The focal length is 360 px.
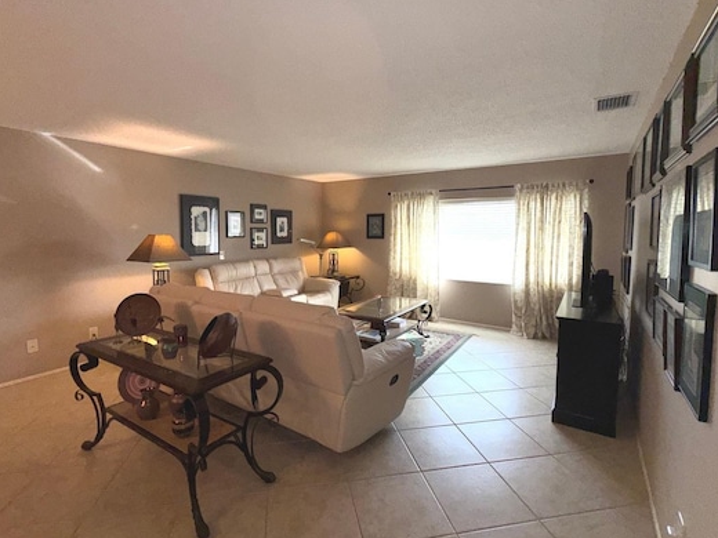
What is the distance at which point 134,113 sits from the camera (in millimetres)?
2675

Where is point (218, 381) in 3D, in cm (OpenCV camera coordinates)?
(-69, 54, 174)

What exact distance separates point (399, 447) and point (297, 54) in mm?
2424

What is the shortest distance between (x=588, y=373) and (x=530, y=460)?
2.52 feet

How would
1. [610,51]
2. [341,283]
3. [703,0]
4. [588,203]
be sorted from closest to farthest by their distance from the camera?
[703,0] < [610,51] < [588,203] < [341,283]

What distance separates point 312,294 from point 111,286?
8.55 feet

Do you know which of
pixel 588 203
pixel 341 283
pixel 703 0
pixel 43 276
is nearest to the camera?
pixel 703 0

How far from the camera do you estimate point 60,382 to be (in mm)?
3257

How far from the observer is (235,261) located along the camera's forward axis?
5131 mm

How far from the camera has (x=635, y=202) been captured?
3182 mm

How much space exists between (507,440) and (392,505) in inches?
39.9

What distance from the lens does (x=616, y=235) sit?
4.41 m

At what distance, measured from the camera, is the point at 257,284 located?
5.12 metres

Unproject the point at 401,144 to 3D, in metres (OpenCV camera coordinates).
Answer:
(0.43, -1.31, 3.67)

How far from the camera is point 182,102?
2442 millimetres

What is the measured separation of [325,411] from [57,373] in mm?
3088

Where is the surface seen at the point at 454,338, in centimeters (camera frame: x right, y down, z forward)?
(125, 90, 475)

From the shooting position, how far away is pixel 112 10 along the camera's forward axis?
140 cm

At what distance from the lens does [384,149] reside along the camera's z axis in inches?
154

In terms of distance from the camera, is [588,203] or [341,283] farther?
[341,283]

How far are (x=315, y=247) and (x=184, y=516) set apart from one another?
16.4 feet

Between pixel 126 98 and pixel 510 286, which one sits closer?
pixel 126 98

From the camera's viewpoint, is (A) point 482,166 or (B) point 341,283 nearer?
(A) point 482,166
